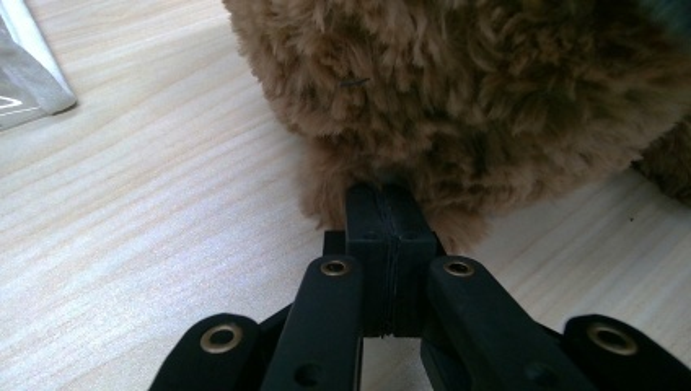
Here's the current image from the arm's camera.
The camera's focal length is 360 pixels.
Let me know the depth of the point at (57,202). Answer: 116 mm
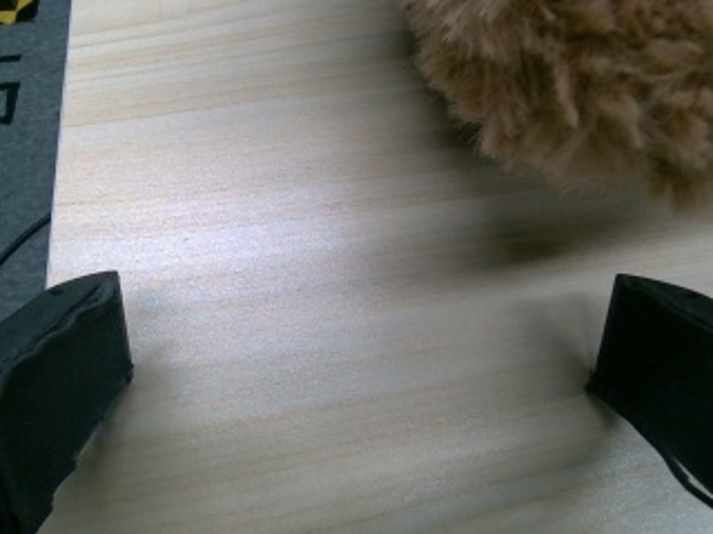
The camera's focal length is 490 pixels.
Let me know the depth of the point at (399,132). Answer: 131 mm
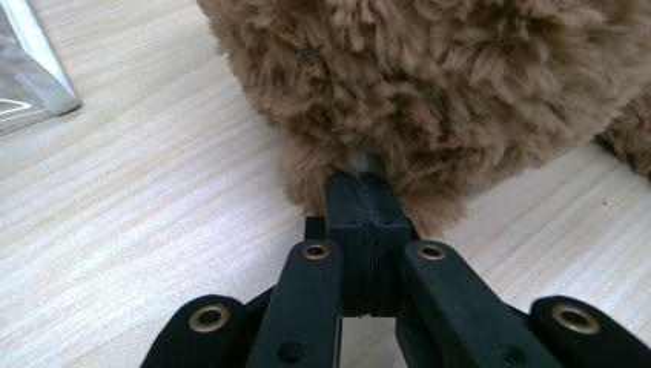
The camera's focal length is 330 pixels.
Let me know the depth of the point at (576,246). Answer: 112 mm
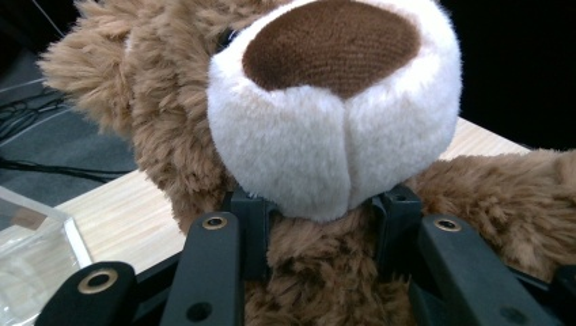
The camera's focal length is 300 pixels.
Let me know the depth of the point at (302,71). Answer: 74 mm
